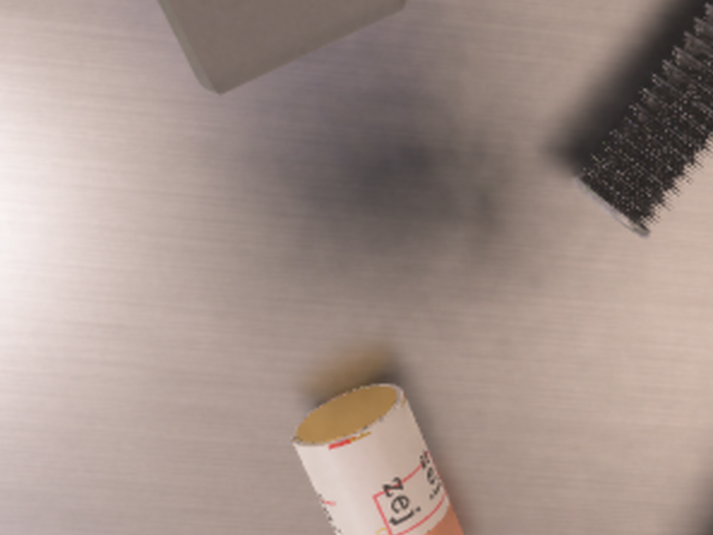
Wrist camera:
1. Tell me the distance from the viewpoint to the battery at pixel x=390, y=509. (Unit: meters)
0.245 m.
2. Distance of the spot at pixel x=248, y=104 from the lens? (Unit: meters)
0.248 m.
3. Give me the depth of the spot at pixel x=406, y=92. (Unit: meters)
0.248 m.
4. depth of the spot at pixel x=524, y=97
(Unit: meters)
0.248 m.
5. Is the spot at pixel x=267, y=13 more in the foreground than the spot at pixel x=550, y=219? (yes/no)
Yes.
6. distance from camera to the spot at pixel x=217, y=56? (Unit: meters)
0.222 m.
